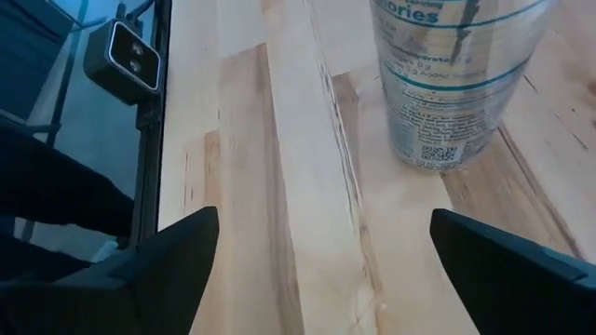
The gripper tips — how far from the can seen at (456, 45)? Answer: Around 68 millimeters, I'd say.
